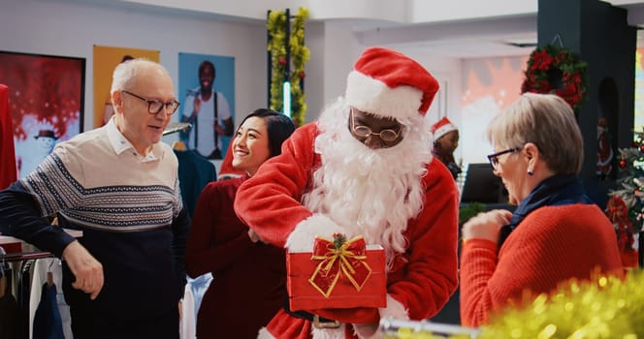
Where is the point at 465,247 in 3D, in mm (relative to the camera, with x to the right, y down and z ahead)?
(351, 192, 2057)

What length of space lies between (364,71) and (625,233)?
5.14 metres

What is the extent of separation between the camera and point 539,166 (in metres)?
2.02

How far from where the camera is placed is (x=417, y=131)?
7.94 ft

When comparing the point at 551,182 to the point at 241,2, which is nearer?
the point at 551,182

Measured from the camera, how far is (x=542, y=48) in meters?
7.92

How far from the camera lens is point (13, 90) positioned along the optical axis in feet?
26.0

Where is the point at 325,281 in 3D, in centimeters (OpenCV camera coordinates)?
(1, 28, 211)

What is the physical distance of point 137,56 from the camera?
9078 mm

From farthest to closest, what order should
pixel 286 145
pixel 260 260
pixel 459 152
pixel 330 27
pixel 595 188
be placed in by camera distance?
pixel 459 152
pixel 330 27
pixel 595 188
pixel 260 260
pixel 286 145

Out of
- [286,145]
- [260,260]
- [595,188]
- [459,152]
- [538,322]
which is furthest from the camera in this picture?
[459,152]

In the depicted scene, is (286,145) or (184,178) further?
(184,178)

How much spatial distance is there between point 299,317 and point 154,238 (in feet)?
2.50

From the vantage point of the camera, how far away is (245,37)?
10297 mm

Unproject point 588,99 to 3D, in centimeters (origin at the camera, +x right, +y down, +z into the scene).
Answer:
(265, -70, 834)

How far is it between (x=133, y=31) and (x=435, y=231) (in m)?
7.32

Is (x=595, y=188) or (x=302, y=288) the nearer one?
(x=302, y=288)

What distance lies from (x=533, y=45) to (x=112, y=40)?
23.2 ft

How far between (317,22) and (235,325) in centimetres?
753

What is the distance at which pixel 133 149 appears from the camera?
2852 mm

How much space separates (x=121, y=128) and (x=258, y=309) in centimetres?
78

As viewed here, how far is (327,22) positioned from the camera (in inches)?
394

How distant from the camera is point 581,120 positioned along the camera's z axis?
8.22 m
